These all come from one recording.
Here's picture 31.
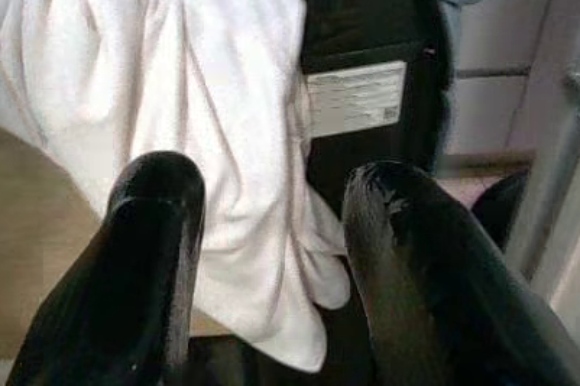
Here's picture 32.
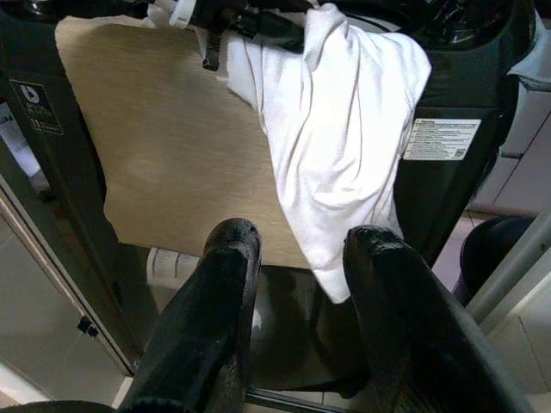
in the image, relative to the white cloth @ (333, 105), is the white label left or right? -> right
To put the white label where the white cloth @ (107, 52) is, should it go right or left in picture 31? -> left
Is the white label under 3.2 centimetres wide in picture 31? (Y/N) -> N
